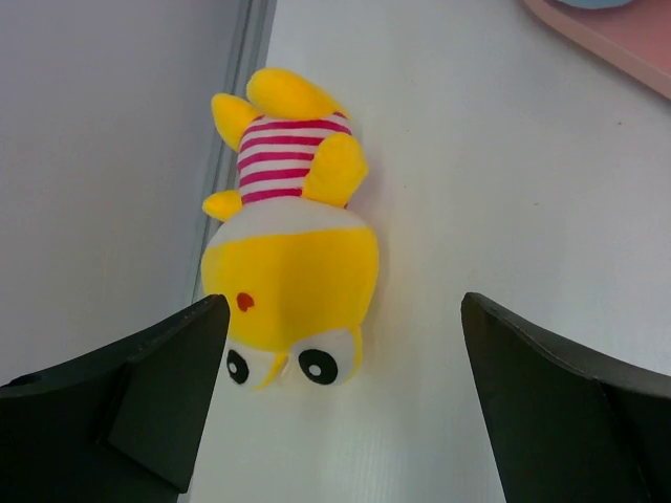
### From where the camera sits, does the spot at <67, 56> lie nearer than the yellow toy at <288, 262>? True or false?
False.

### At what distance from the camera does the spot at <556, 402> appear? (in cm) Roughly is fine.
I'd say 8 cm.

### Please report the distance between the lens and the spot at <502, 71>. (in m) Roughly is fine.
Roughly 0.29 m.

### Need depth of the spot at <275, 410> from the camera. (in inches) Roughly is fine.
About 11 in.

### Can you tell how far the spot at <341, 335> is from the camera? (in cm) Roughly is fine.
Roughly 22 cm from the viewpoint.

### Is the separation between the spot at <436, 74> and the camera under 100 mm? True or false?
False.

